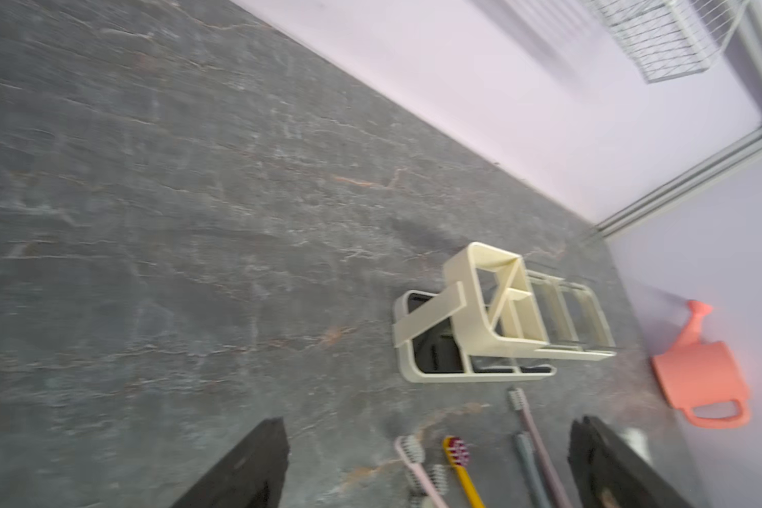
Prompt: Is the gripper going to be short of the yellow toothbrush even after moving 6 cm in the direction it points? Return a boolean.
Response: true

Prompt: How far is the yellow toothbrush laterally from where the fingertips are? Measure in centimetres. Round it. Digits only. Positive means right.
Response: 3

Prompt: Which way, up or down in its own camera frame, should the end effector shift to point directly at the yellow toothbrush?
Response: down

